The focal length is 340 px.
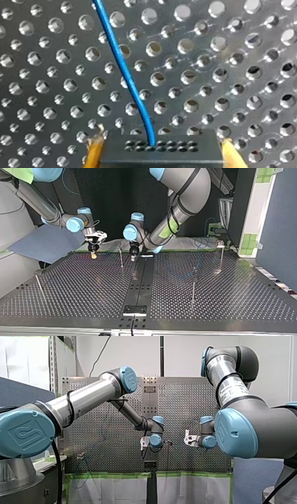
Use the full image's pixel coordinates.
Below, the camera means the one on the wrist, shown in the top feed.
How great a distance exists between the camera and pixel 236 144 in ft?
0.759

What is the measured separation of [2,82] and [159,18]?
0.118 metres

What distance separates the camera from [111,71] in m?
0.228

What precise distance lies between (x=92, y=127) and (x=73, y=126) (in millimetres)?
13

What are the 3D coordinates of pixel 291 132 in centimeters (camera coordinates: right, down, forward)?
(9.4, 3.1, 22.2)

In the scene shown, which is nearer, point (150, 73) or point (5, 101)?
point (150, 73)

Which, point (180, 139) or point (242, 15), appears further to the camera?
point (242, 15)

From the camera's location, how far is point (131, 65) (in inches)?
8.76

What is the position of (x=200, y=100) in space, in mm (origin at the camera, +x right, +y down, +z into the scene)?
(34, 10, 223)

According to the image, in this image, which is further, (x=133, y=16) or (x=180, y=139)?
(x=133, y=16)

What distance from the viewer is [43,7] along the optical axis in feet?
0.717

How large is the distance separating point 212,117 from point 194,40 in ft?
0.175

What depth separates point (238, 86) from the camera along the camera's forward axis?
0.220 metres

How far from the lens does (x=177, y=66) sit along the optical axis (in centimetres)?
21.8

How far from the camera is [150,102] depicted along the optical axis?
0.753ft

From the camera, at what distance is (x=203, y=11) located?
204 mm

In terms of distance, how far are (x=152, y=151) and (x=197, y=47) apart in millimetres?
108

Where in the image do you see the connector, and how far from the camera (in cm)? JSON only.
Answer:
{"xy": [161, 158], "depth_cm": 11.2}
